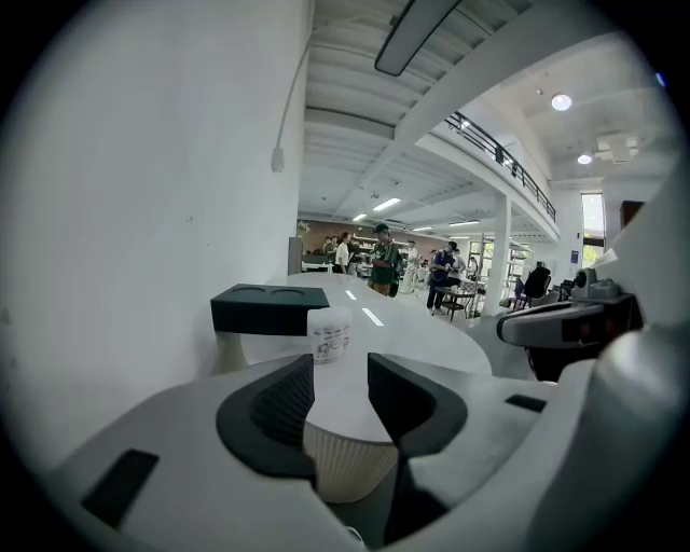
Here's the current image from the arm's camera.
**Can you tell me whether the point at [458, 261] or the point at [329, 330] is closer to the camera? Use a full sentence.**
The point at [458, 261] and the point at [329, 330] differ in depth, and the closer of them is the point at [329, 330].

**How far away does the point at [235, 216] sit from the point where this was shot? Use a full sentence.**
The estimated depth of the point at [235, 216] from the camera is 35.7 cm.

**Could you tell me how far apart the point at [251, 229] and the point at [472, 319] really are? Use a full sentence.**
Measured in 3D, the distance from the point at [251, 229] to the point at [472, 319] is 366.7 cm.

